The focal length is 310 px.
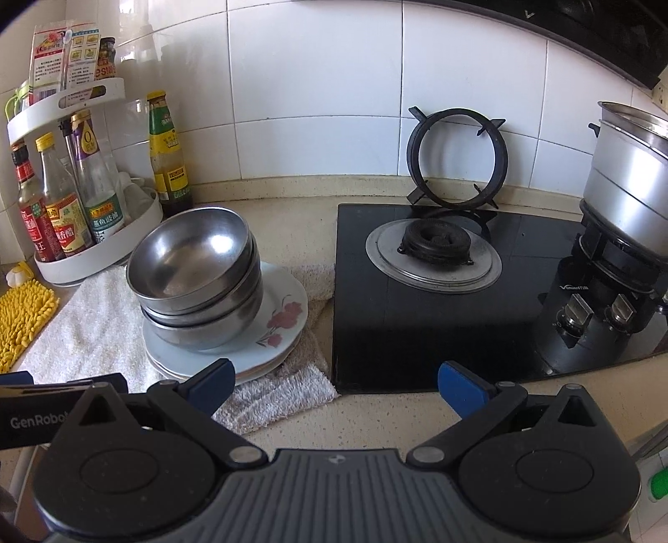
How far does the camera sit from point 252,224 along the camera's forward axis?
50.5cm

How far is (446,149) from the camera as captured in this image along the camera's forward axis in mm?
537

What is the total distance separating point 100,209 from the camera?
0.354 metres

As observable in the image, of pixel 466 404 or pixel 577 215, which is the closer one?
pixel 466 404

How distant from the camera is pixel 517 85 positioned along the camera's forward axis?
1.428ft

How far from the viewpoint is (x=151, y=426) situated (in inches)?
3.00

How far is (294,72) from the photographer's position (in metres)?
0.453

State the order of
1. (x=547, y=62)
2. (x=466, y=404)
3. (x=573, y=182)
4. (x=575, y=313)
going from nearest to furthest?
(x=466, y=404) < (x=575, y=313) < (x=547, y=62) < (x=573, y=182)

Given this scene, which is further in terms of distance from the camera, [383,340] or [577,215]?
[577,215]

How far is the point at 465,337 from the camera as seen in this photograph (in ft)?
0.957

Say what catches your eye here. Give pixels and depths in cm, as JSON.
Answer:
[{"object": "bowls", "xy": [196, 272], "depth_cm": 23.9}, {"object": "stove", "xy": [480, 293], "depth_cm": 34.5}]

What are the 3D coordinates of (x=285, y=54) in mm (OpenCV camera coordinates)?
(-89, -412, 430)

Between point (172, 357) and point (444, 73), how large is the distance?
60.0 cm

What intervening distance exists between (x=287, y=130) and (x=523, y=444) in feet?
1.934

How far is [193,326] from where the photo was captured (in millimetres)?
211

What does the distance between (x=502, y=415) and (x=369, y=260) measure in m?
0.342

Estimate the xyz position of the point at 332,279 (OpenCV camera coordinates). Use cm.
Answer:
(-0.5, -1.2, 37.5)

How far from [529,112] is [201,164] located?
0.683 metres
